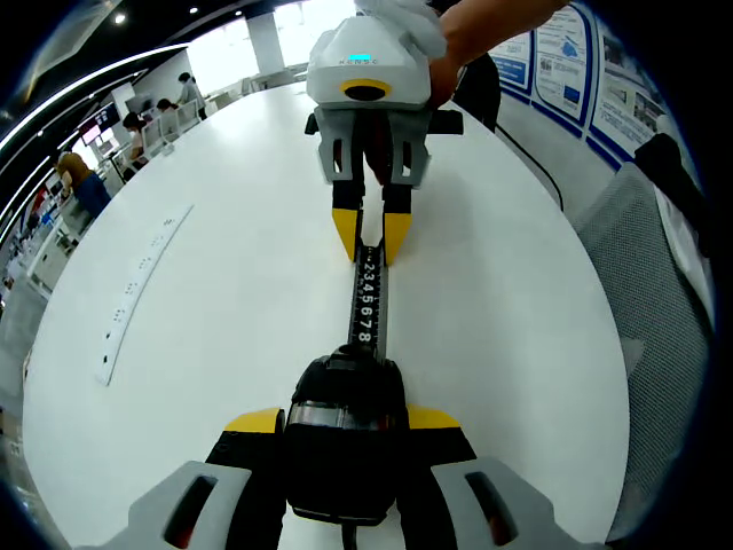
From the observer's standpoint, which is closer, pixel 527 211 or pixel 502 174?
pixel 527 211

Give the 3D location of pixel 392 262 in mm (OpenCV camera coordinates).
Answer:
(36, -23, 213)

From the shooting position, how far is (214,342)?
183 millimetres

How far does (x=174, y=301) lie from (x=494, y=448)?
317 millimetres

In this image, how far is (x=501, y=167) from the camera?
0.310 m

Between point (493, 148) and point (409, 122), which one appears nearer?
point (409, 122)

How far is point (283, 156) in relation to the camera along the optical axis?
0.367 meters

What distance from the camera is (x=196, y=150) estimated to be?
516mm

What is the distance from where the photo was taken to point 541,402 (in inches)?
5.12

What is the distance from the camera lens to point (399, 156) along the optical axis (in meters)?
0.162

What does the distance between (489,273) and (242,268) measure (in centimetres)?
23.7

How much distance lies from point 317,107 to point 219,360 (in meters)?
0.217

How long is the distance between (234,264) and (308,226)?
0.088 meters

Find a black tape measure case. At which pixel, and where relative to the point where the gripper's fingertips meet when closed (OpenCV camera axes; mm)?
[345,440], offset (-6, -8, -45)

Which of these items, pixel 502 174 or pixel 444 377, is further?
pixel 502 174

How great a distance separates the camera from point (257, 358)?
174 millimetres

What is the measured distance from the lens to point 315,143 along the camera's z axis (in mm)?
385

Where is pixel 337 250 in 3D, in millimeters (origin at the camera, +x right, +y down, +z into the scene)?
(-14, -37, 227)
